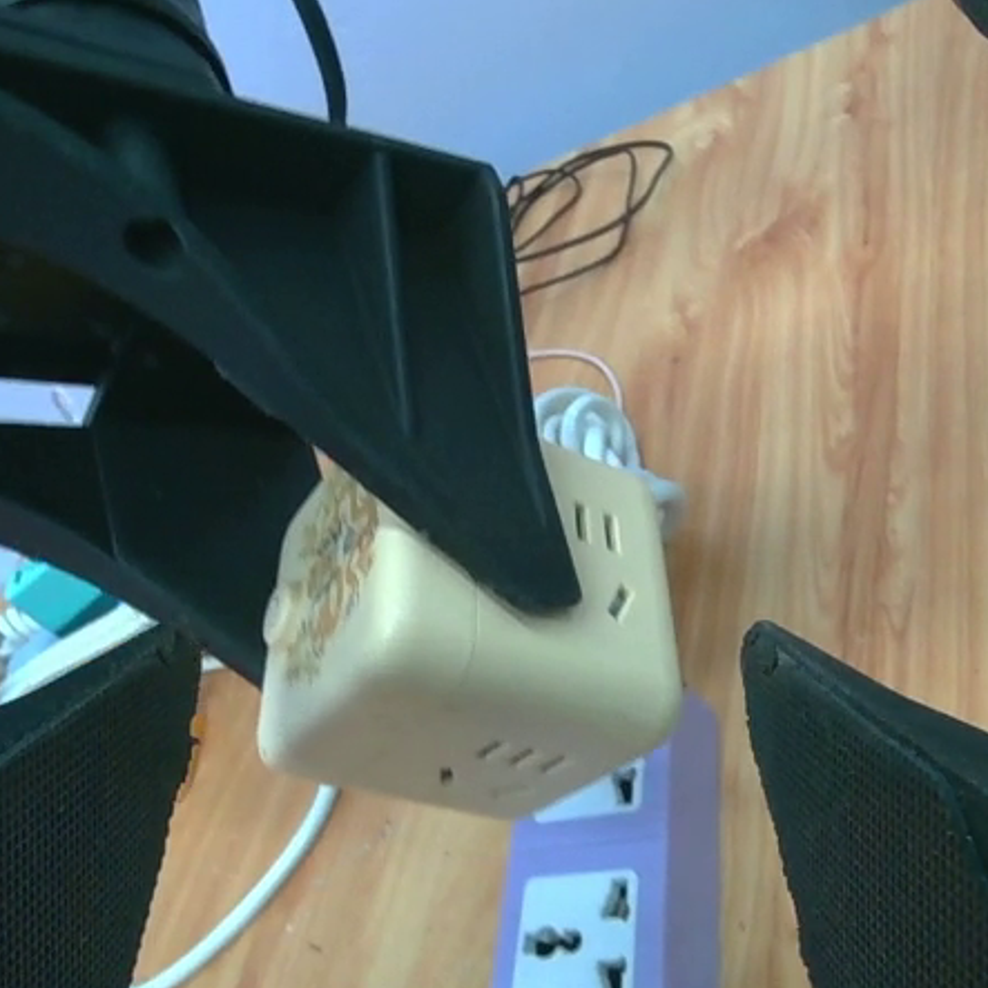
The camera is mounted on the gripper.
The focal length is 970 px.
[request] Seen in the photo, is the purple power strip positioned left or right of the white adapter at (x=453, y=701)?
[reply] right
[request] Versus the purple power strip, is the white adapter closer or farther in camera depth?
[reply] closer
